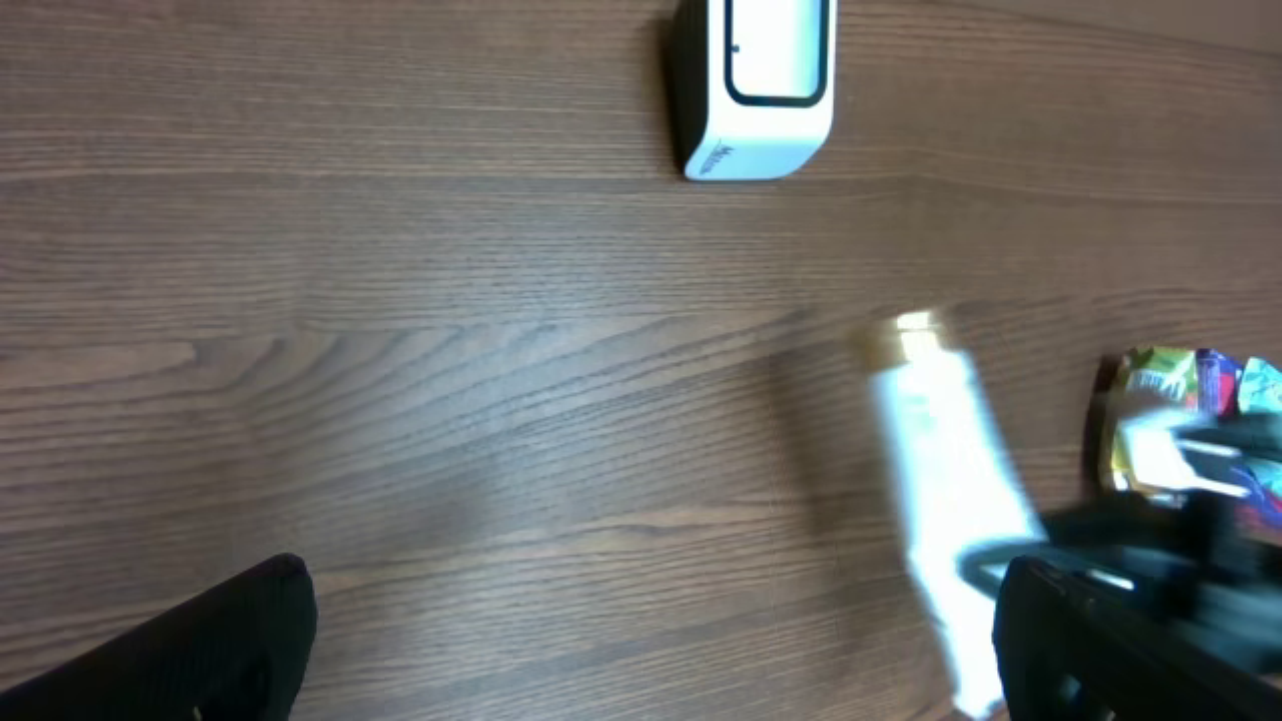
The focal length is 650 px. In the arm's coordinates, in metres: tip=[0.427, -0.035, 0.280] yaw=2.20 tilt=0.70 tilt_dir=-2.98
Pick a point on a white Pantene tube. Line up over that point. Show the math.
White Pantene tube: at (964, 509)
Going straight down, the gripper lands at: (458, 497)
Gap right in the picture ≈ 0.231 m
Gap up in the picture ≈ -0.001 m
Picture right, in the arm's axes = (cos(yaw), sin(yaw)) = (cos(2.20), sin(2.20)) = (-0.589, 0.808)
Picture up, in the arm's axes = (-sin(yaw), cos(yaw)) = (-0.808, -0.589)
Move = gap right × picture right + gap up × picture up = 0.231 × (-0.589, 0.808) + (-0.001) × (-0.808, -0.589) = (-0.135, 0.187) m
New position = tip + move = (0.427, -0.035) + (-0.135, 0.187) = (0.292, 0.152) m
Length of the move = √((-0.135)² + 0.187²) = 0.231 m
Already lined up (within 0.02 m)? 0.231 ≥ 0.02, so no
